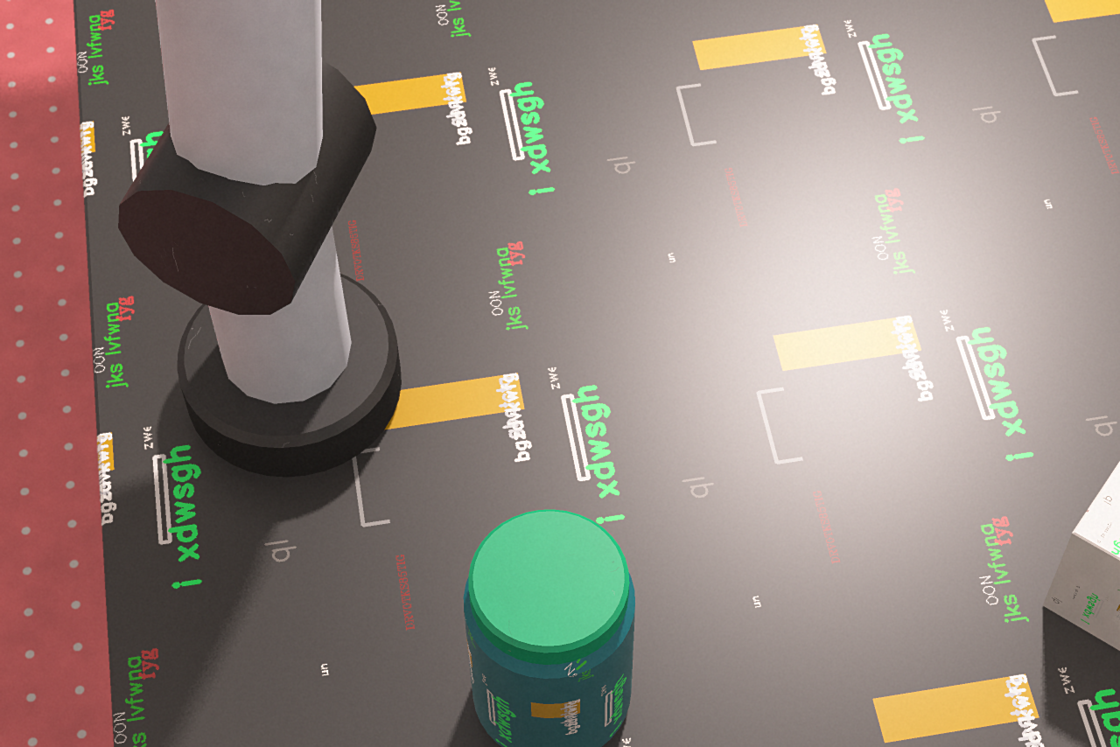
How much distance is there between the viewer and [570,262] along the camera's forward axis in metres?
1.069

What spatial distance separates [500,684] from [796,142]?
1.274 feet

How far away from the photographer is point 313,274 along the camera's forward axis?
91.4 cm

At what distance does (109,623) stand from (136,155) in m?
0.278

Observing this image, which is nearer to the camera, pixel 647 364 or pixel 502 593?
pixel 502 593

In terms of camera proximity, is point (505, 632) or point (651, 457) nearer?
point (505, 632)

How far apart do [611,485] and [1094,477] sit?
0.232m

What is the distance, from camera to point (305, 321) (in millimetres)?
935

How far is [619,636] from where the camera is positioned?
0.847 meters

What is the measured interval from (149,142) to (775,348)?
0.356m

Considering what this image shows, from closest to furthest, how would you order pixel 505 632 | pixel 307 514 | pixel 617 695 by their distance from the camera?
pixel 505 632 < pixel 617 695 < pixel 307 514

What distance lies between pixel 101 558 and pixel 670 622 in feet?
3.751

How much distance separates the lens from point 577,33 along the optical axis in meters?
1.156

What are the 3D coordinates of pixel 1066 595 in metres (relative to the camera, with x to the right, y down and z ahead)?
(0.229, 0.100, 0.939)

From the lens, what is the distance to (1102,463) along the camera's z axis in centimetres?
100.0

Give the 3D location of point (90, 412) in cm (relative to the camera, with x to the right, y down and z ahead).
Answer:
(-47.0, 3.9, 207.8)

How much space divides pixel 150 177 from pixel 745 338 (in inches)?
13.05

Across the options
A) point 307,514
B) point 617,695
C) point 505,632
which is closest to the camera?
point 505,632

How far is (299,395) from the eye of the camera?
0.978 m

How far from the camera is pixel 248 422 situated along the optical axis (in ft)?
3.202

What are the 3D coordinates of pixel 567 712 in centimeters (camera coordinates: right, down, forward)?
(0.3, 14.2, 86.8)

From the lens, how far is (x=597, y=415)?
1.018 m
